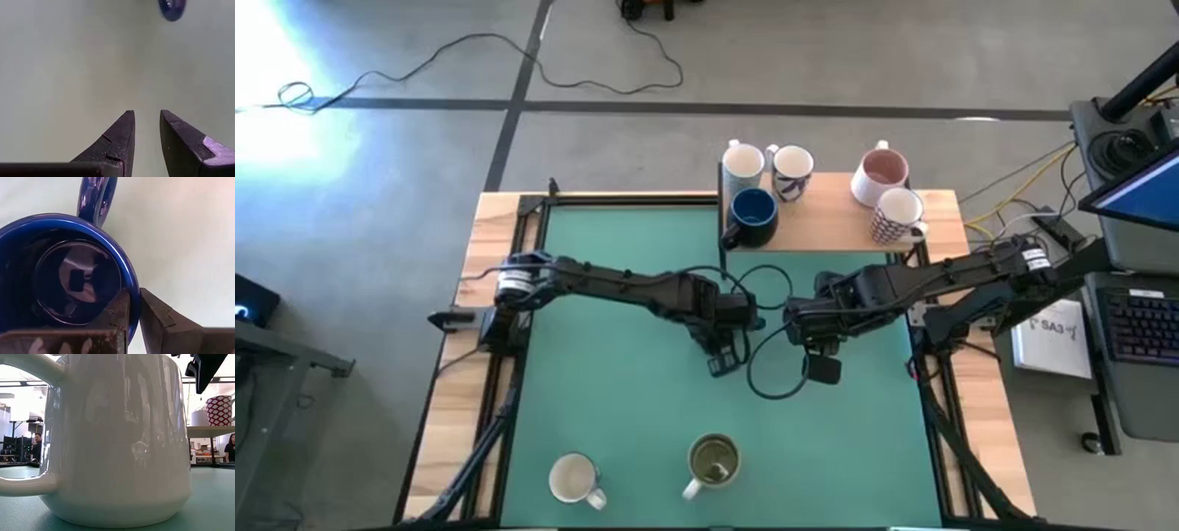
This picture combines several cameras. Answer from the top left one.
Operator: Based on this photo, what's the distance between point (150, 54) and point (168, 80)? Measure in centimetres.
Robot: 5 cm.
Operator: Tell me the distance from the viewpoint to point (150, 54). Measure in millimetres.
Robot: 286 mm.
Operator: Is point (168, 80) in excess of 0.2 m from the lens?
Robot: Yep.
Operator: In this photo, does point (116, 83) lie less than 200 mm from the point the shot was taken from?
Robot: Nope.
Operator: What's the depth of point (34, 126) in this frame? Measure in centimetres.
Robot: 30 cm.
